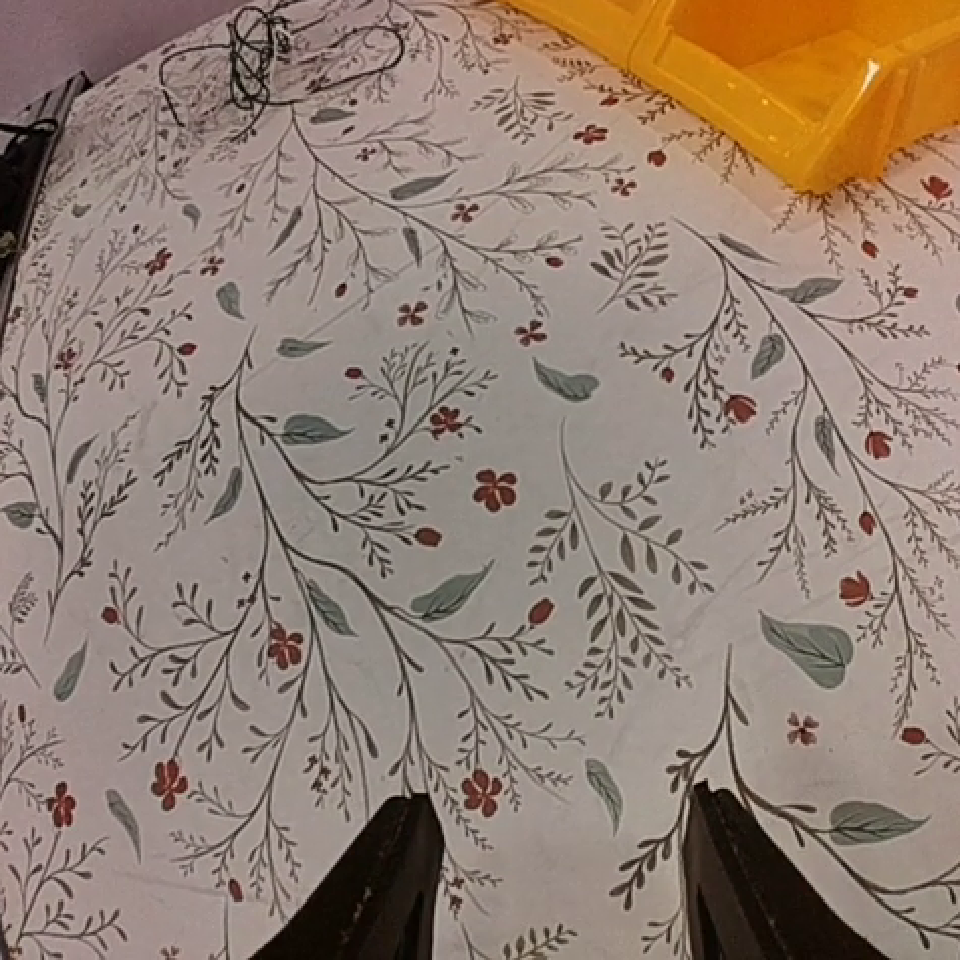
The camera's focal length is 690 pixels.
How far are the pincers' tips from the yellow bin at (823, 81)?
A. 38 cm B. 25 cm C. 92 cm D. 59 cm
A.
